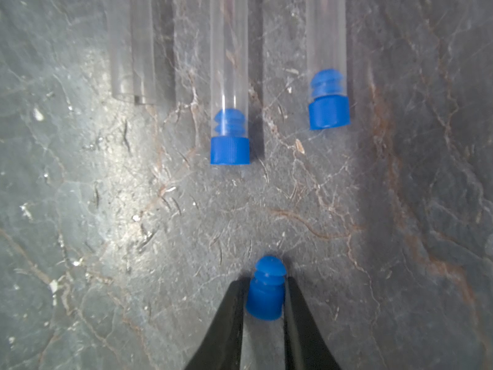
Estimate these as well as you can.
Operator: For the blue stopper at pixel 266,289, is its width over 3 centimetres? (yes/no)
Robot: no
